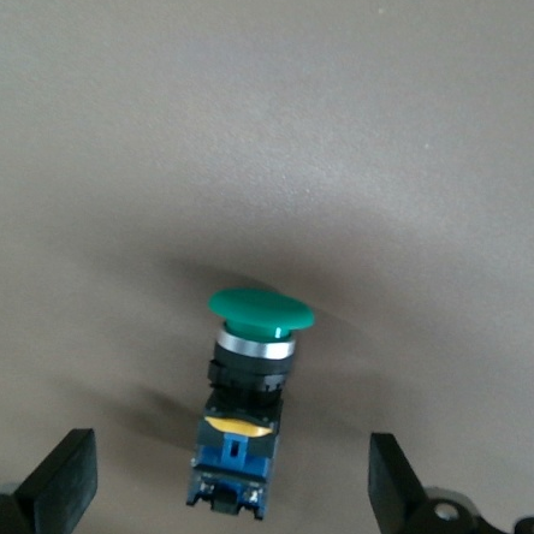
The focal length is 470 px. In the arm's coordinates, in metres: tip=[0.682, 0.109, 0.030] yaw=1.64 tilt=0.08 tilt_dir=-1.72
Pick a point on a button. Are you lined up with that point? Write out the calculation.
Button: pixel (247, 381)
Spot straight below the gripper: (237, 444)
Offset right in the picture: about 0.004 m
Offset up in the picture: about 0.022 m
Picture right, in the arm's axes = (cos(yaw), sin(yaw)) = (cos(1.64), sin(1.64)) = (-0.069, 0.998)
Picture up, in the arm's axes = (-sin(yaw), cos(yaw)) = (-0.998, -0.069)
Move = offset right * picture right + offset up * picture up = 0.004 * (-0.069, 0.998) + 0.022 * (-0.998, -0.069) = (-0.022, 0.002) m
Target = tip + move = (0.682, 0.109) + (-0.022, 0.002) = (0.660, 0.111) m
Length of the move = sqrt((-0.022)^2 + 0.002^2) = 0.022 m
Lined up (within 0.02 m)? 0.022 >= 0.02, so no
